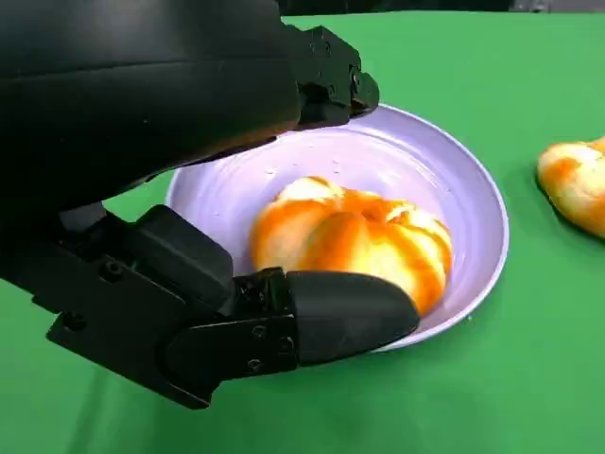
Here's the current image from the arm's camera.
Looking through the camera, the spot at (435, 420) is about 16.4 centimetres away.
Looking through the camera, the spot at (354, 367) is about 17.9 centimetres away.
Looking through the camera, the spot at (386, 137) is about 26.9 centimetres away.
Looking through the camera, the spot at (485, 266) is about 19.4 centimetres away.
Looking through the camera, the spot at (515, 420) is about 16.4 centimetres away.
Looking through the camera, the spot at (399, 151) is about 26.5 centimetres away.
